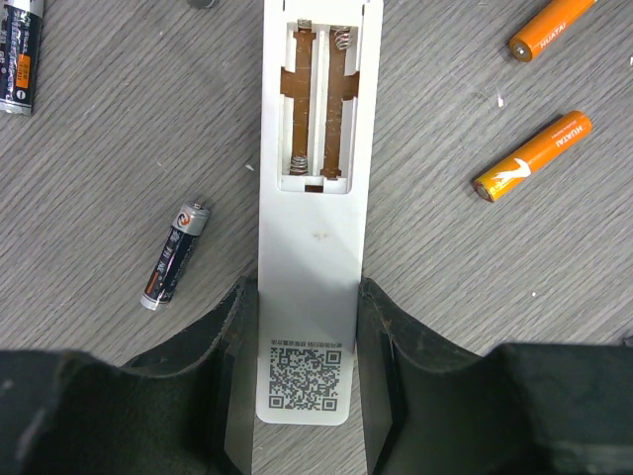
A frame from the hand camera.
1. How far is it from the surface at [487, 126] over to the surface at [170, 222]?
(A) 6 cm
(B) 12 cm
(C) 1 cm
(D) 3 cm
(B) 12 cm
2. Could you estimate how far the surface at [244, 263] is from the camera?
(A) 10 cm
(B) 15 cm
(B) 15 cm
3. From where this photo was taken, how far away is the surface at [421, 255]?
(A) 15 cm
(B) 24 cm
(C) 39 cm
(D) 9 cm
(A) 15 cm
4. I'd like the distance from the camera to the surface at [614, 217].
(A) 15 cm
(B) 69 cm
(C) 32 cm
(A) 15 cm
